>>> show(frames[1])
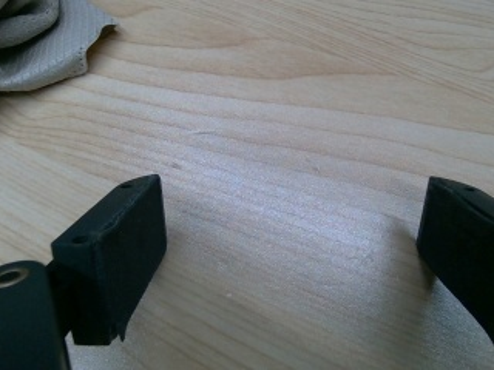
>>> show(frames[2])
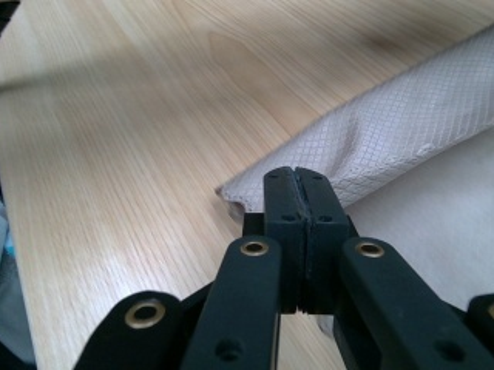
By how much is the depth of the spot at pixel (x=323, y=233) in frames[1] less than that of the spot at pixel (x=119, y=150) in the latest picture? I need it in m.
0.070 metres
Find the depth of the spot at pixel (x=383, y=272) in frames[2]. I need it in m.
0.063 metres
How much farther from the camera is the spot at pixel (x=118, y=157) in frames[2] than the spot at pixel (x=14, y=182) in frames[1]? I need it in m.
0.053 metres
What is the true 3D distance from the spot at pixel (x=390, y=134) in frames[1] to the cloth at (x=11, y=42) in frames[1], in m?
0.147 metres
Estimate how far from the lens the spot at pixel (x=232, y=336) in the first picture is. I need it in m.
0.091 metres
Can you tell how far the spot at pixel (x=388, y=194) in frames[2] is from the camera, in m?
0.137 metres
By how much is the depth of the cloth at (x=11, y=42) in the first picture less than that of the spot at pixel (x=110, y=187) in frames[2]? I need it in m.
0.027 metres
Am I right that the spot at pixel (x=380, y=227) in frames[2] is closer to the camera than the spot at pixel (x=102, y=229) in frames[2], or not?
Yes
